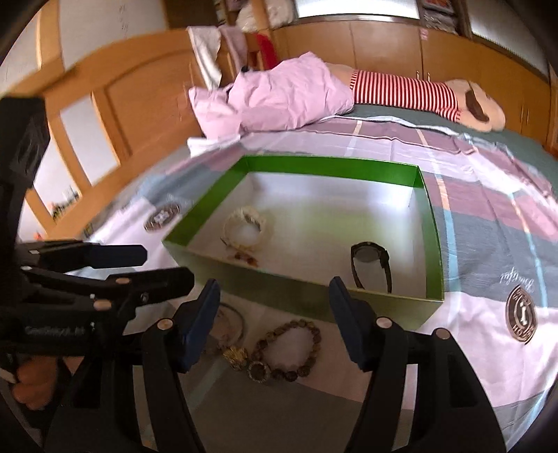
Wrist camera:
What's the length of the vector from the green box seen at [430, 224] to pixel [357, 110]?

They're about 72.9 cm apart.

For this image, is pixel [436, 212] less than 14 cm away from the camera?

No.

Would the green box seen at [430, 224] be farther from the viewpoint than pixel [180, 200]?

No.

Compare the depth of pixel [391, 291] and pixel [129, 374]; which is closer to the camera?

The closer one is pixel [129, 374].

What depth does the camera see pixel [357, 110] at?

It's roughly 71.2 cm from the lens.

From this vantage point, how far off is pixel [211, 335]?

Around 20.0 cm.

Find the depth of pixel [381, 313].

Depth: 14.7 cm.

